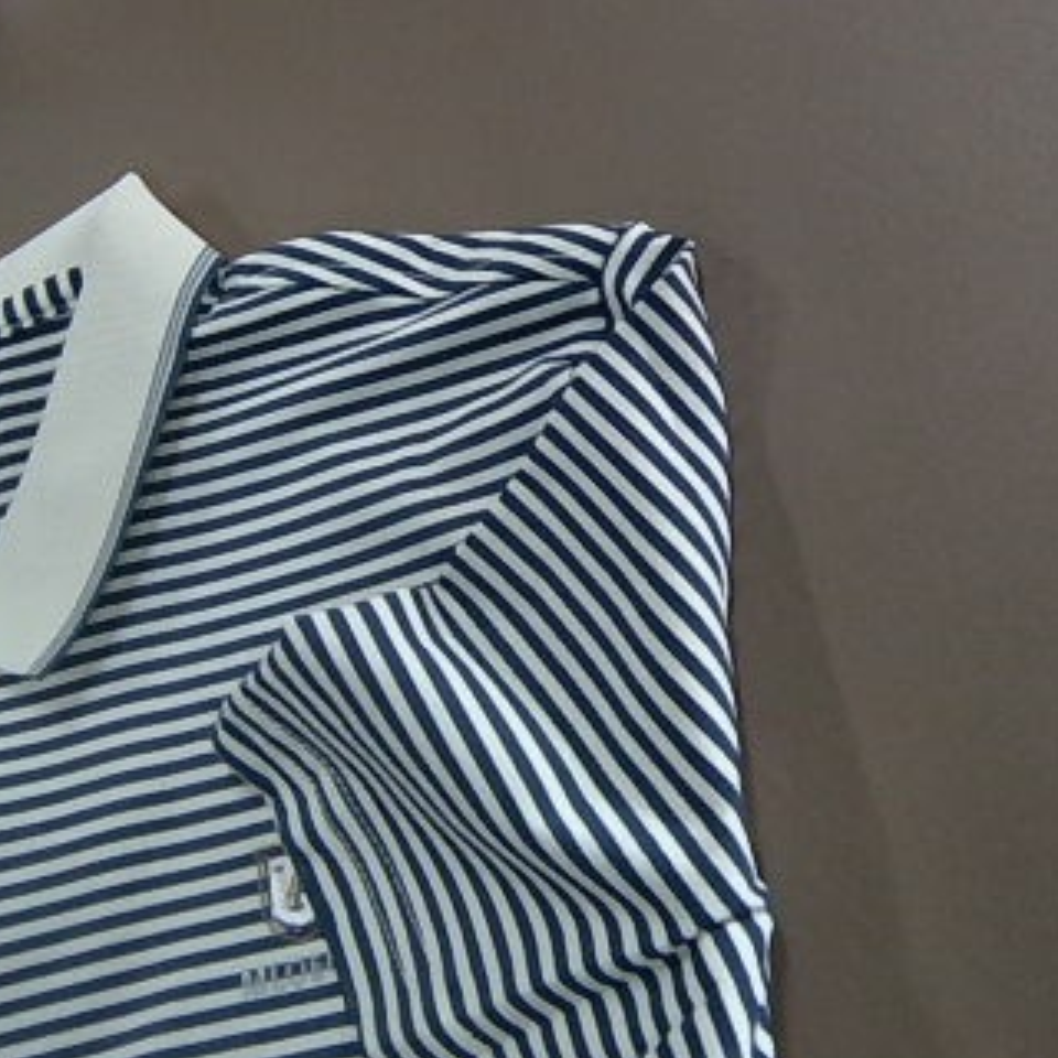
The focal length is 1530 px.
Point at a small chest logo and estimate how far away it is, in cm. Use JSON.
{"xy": [285, 897], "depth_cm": 33.7}
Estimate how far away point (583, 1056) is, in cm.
29.5
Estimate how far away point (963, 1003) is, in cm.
28.2
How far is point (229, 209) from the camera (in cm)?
41.0
